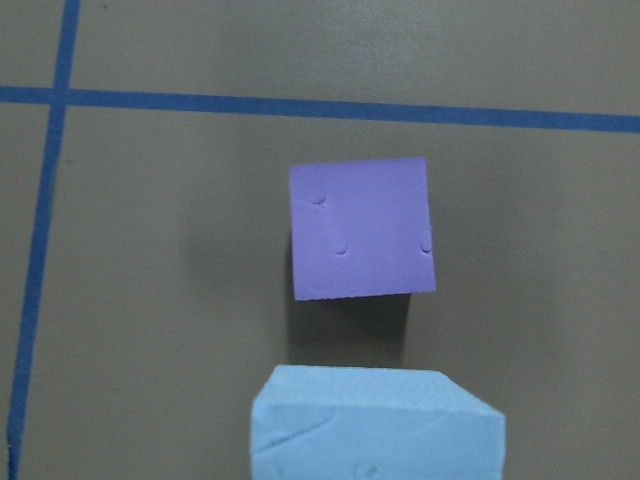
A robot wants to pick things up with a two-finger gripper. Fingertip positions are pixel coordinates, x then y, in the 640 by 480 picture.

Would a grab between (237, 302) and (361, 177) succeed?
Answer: No

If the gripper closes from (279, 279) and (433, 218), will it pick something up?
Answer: Yes

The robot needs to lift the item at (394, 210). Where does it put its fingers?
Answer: [[275, 238], [440, 228]]

